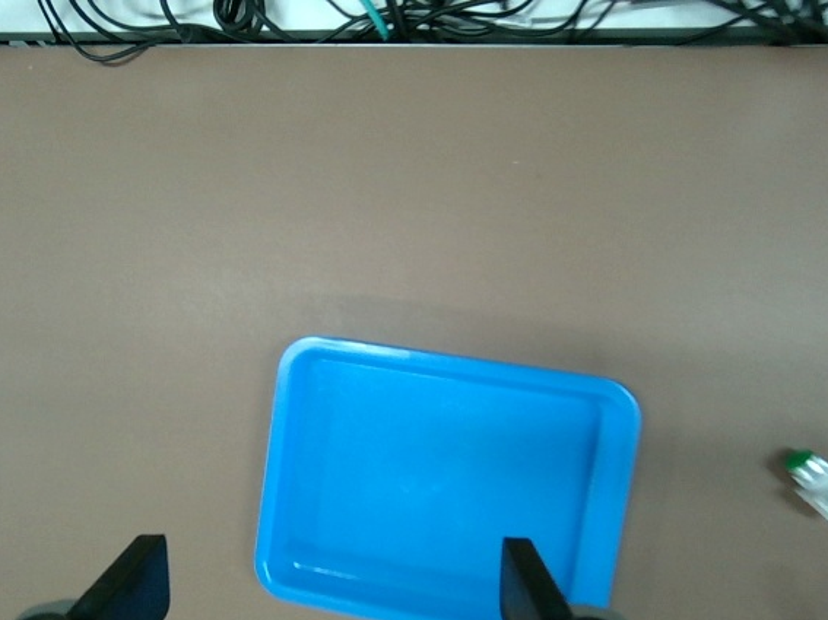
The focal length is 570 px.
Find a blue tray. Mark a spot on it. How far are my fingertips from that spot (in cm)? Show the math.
Where the fingertips would meet: pixel (334, 570), depth ≈ 16.4 cm
Blue tray: pixel (412, 458), depth ≈ 56.0 cm
Forward = object depth − fingertip depth = 56.0 − 16.4 = 39.6 cm
Right of the fingertips ≈ 5.3 cm
Down from the fingertips ≈ 3.9 cm
Distance = √(forward² + right² + down²) = √(39.6² + 5.3² + 3.9²) = 40.1 cm
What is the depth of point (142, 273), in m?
0.591
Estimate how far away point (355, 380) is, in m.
0.564
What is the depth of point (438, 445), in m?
0.555
